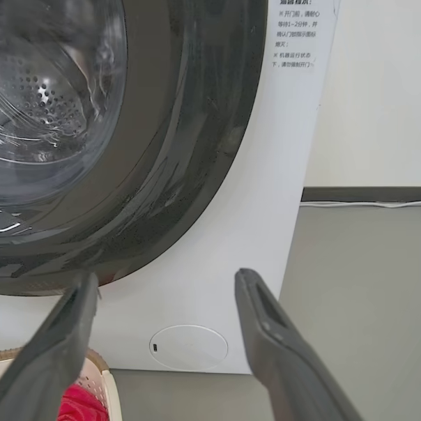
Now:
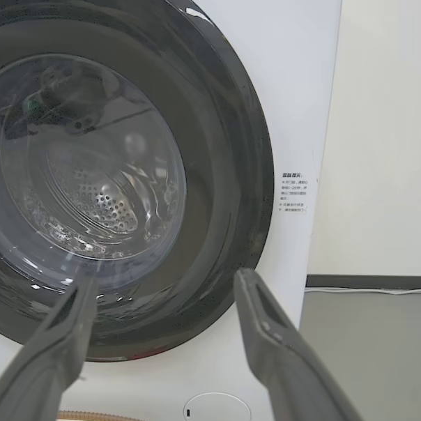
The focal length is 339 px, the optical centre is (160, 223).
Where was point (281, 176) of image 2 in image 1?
[278, 4]
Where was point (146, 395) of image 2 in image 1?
[102, 330]
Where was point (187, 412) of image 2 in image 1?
[154, 346]
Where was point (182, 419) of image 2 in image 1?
[149, 353]
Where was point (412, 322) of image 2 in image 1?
[409, 237]
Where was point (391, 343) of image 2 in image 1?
[385, 261]
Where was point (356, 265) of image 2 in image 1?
[351, 177]
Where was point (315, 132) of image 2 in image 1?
out of view
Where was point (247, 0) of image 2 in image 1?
out of view
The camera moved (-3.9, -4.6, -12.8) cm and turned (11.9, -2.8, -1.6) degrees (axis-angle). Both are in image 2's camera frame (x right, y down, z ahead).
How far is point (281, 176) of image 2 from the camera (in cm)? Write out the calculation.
Match in image 1: (278, 4)
Lens distortion: too large to triangulate
Depth by eye ~ 37.9 cm
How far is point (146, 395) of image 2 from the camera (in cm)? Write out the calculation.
Match in image 1: (102, 330)
Lens distortion: small
Corrected for the turn = (102, 330) rotated by (-11.9, 2.8, 1.6) degrees = (110, 411)
Parallax in x = 110 - 146 = -36 px
Pixels from centre = 110 - 160 = -50 px
Depth = (focal length * move right - pixels from centre * move ahead) / parallax = (339 * (-3.9) - (-50) * (-12.8)) / (-36) = (-1322.1 - 640) / (-36) = -1962.1 / (-36) = 54.5 cm
